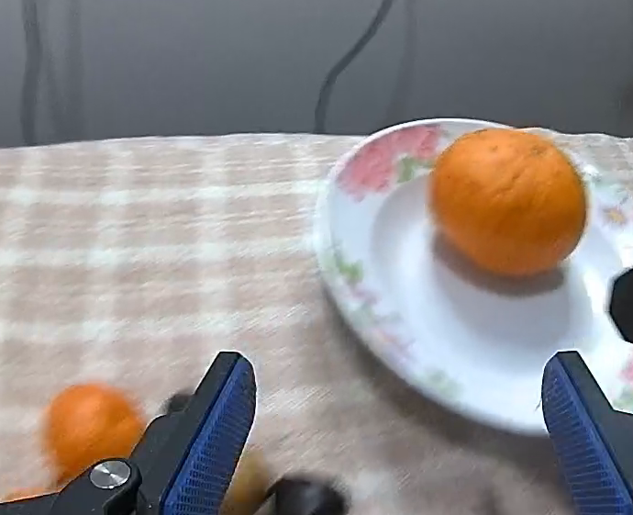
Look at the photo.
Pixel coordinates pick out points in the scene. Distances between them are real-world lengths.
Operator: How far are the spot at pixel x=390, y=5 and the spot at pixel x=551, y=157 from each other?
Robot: 24.6 cm
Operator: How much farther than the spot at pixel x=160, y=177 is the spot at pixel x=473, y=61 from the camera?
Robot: 18.6 cm
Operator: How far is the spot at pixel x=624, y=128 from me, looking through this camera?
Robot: 54.8 cm
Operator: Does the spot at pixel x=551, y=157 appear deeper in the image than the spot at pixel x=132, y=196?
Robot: No
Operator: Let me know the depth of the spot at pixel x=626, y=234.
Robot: 25.3 cm
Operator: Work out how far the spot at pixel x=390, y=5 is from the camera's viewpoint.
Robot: 40.6 cm
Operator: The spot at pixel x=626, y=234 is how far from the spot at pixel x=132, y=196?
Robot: 24.3 cm
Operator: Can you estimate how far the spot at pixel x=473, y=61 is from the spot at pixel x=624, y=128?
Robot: 22.5 cm
